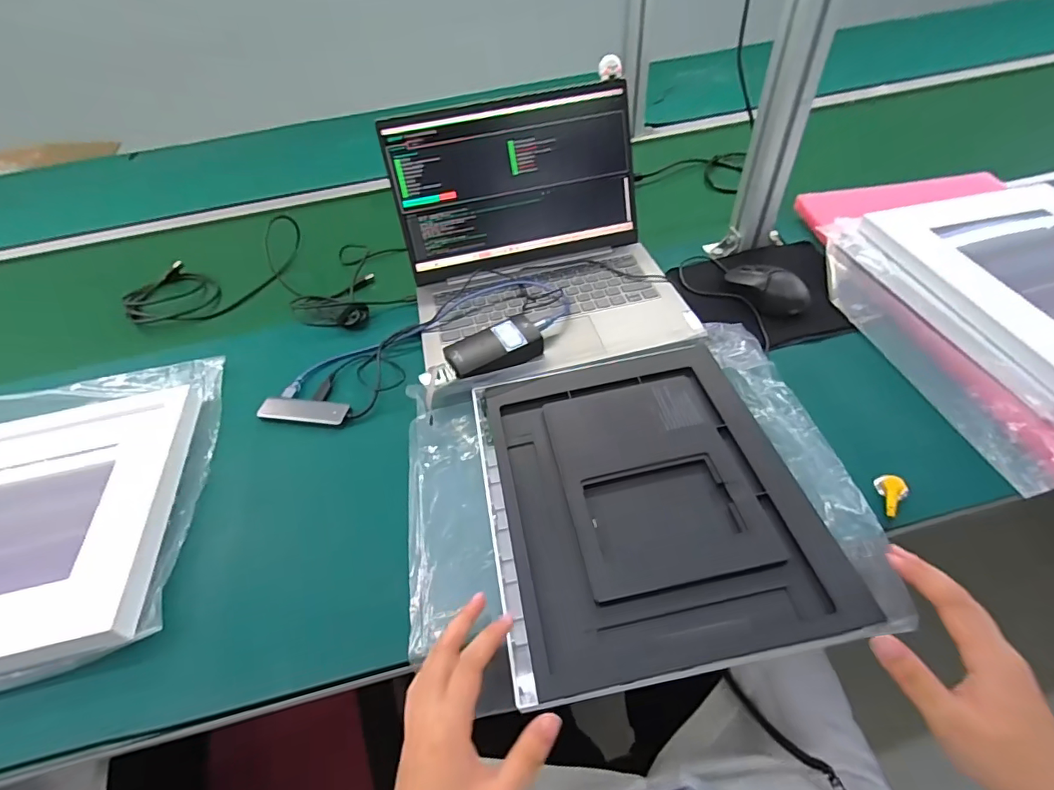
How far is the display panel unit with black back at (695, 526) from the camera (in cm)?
44.4
